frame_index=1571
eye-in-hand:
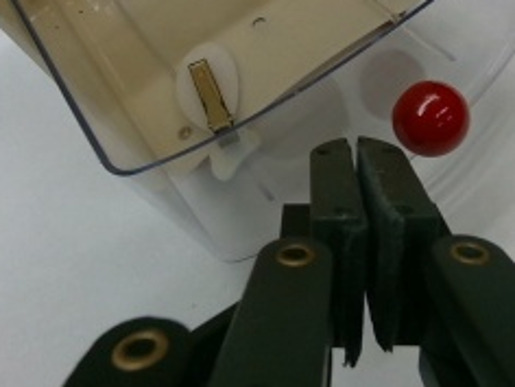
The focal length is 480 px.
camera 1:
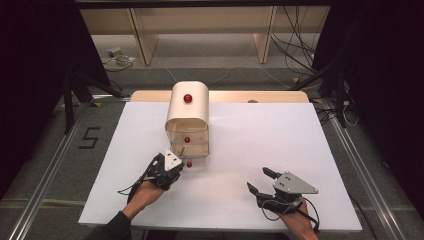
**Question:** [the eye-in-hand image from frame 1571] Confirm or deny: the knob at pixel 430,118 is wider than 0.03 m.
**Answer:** nope

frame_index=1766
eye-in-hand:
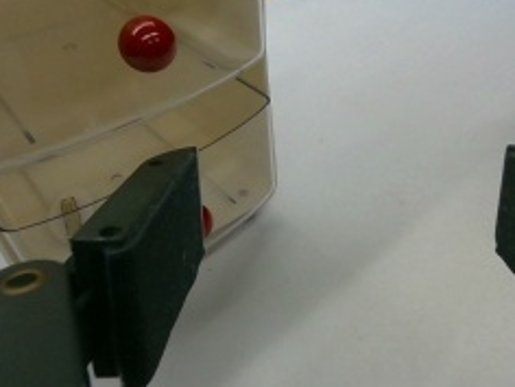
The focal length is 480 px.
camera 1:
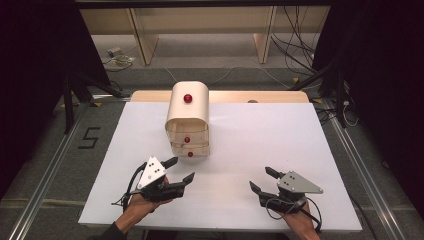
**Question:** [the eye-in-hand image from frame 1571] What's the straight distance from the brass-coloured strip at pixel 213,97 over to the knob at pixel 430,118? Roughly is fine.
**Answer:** Just about 0.10 m.

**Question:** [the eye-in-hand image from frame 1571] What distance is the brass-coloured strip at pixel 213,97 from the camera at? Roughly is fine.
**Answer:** The brass-coloured strip at pixel 213,97 sits about 0.17 m away.

